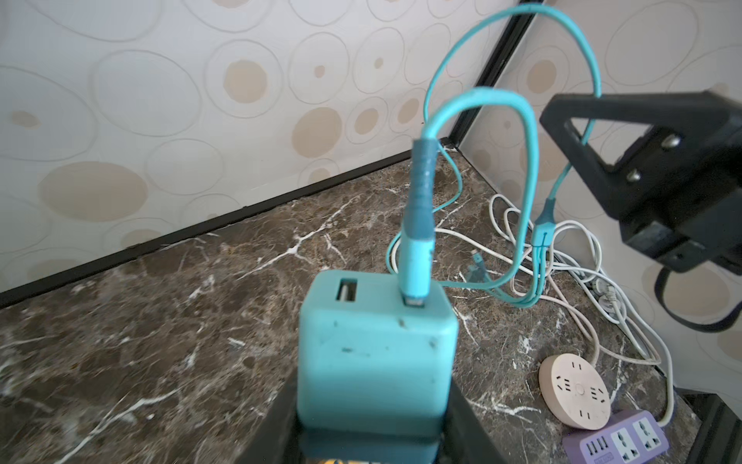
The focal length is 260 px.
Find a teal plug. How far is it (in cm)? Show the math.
Pixel: (377, 347)
Opposite edges: (299, 347), (453, 360)
Apparent size = sqrt((453 - 299)^2 + (360 - 347)^2) = 155 px
True size: about 3.8 cm
Depth = focal length * true size / apparent size = 260 * 3.8 / 155 = 6.4 cm
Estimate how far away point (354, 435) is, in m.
0.069
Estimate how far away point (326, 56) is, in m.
0.390
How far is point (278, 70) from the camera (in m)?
0.369
